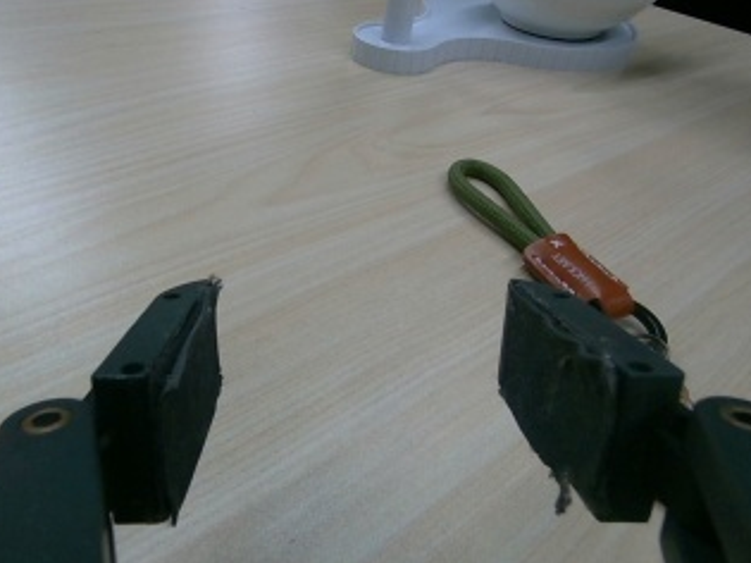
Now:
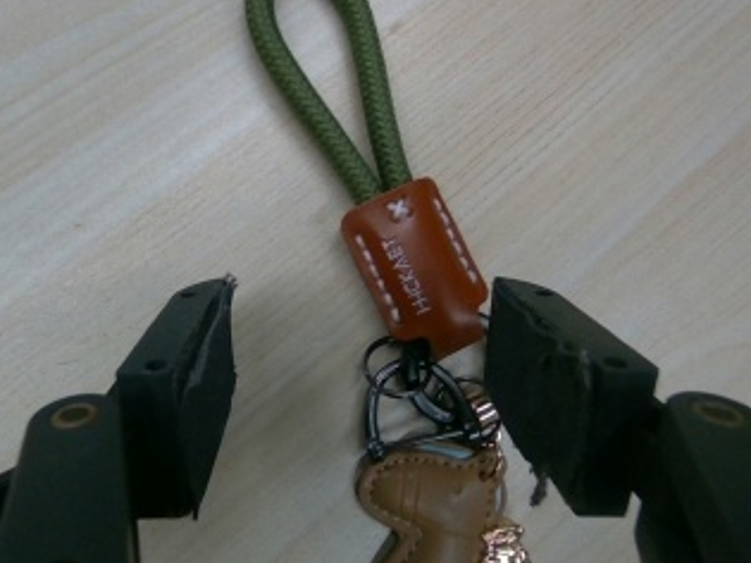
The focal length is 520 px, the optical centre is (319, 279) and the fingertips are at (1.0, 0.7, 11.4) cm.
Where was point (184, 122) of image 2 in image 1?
[421, 220]
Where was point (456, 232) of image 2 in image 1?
[595, 260]
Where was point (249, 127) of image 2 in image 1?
[456, 225]
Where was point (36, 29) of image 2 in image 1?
[345, 185]
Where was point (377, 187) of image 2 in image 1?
[538, 241]
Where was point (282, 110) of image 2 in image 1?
[472, 219]
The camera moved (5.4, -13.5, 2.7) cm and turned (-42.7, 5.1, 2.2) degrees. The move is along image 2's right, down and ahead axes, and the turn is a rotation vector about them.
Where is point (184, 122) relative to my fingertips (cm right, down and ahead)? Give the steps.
Match in image 1: (421, 220)
Lens distortion: small
Corrected for the turn = (421, 220) rotated by (42.7, -5.1, -2.2) degrees = (397, -322)
Disparity in y = -322 - 122 = -444 px
Pixels from centre = -322 - 279 = -601 px
Depth = (focal length * move down - pixels from centre * move ahead) / disparity = (520 * (-13.5) - (-601) * 2.7) / (-444) = (-7020 - (-1622.7)) / (-444) = -5397.3 / (-444) = 12.2 cm
Right of the camera = (x - centre x) * depth / focal length = (184 - 319) * 12.2 / 520 = -3.2 cm
Down from the camera = (y - centre y) * depth / focal length = (122 - 279) * 12.2 / 520 = -3.7 cm
From the fingertips = (right, down, depth) - fingertips = (-3.2, -3.7, 12.2) - (1.0, 0.7, 11.4) = (-4.2, -4.4, 0.8) cm
Between the fingers? no
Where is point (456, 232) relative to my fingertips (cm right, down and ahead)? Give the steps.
Match in image 1: (595, 260)
Lens distortion: small
Corrected for the turn = (595, 260) rotated by (42.7, -5.1, -2.2) degrees = (623, -238)
Disparity in y = -238 - 232 = -470 px
Pixels from centre = -238 - 279 = -517 px
Depth = (focal length * move down - pixels from centre * move ahead) / disparity = (520 * (-13.5) - (-517) * 2.7) / (-470) = (-7020 - (-1395.9)) / (-470) = -5624.1 / (-470) = 12.0 cm
Right of the camera = (x - centre x) * depth / focal length = (456 - 319) * 12.0 / 520 = 3.2 cm
Down from the camera = (y - centre y) * depth / focal length = (232 - 279) * 12.0 / 520 = -1.1 cm
From the fingertips = (right, down, depth) - fingertips = (3.2, -1.1, 12.0) - (1.0, 0.7, 11.4) = (2.2, -1.8, 0.6) cm
Between the fingers? maybe
